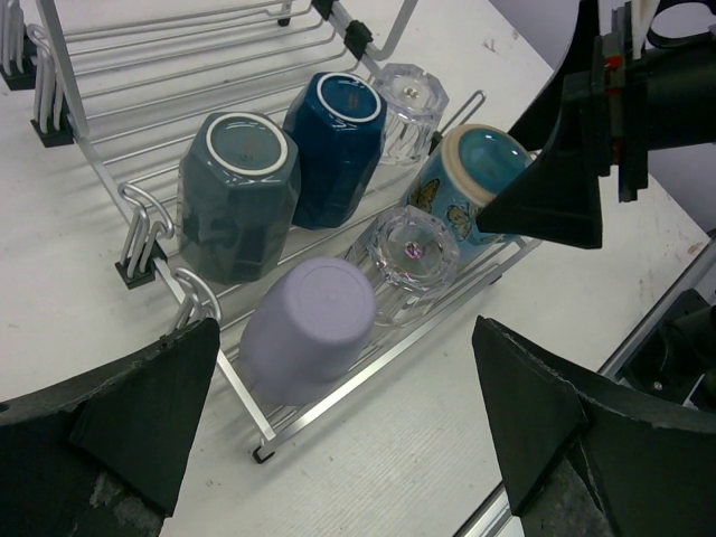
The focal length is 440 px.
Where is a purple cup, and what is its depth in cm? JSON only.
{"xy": [307, 332], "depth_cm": 22.5}
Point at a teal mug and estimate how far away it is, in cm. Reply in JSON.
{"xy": [476, 161], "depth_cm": 31.2}
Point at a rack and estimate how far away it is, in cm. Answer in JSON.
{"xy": [132, 88], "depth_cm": 43.7}
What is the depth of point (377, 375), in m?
0.39
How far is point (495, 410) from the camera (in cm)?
12.6
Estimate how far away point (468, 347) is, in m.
0.43
